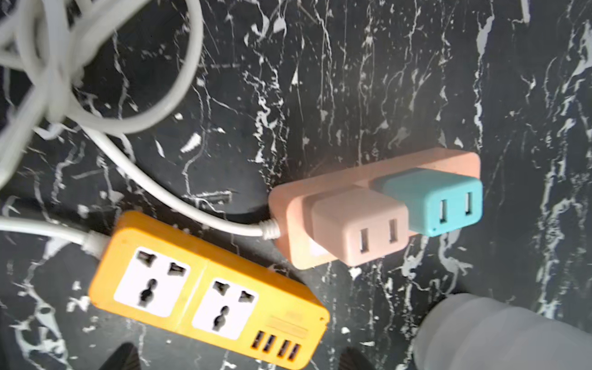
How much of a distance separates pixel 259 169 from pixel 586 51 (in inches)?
12.85

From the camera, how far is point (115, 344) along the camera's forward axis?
19.3 cm

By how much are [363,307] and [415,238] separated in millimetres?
73

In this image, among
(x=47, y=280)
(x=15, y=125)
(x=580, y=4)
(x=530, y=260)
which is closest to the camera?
(x=15, y=125)

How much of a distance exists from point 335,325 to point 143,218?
0.184m

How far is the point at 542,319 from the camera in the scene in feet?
0.876

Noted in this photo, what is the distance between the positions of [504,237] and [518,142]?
0.086 m

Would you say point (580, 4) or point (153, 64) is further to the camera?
point (580, 4)

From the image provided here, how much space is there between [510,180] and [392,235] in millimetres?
210

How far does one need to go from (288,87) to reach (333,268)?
14.0 centimetres

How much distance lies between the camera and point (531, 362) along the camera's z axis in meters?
0.234

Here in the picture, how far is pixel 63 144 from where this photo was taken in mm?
160

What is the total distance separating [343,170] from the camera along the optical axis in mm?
243

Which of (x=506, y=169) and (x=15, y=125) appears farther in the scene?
(x=506, y=169)

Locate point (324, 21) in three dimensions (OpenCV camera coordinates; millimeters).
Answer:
(18, -105, 218)

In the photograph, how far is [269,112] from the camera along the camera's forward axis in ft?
0.694

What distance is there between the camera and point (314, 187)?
0.210 m

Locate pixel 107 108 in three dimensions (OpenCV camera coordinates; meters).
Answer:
(-0.113, -0.043, 0.167)

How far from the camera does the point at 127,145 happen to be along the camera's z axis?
175mm

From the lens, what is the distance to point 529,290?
372mm

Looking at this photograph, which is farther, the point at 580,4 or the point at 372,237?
the point at 580,4

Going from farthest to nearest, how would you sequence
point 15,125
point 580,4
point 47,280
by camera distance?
point 580,4 > point 47,280 > point 15,125

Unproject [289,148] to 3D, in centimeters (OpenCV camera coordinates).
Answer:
(-0.6, -2.5, 22.3)
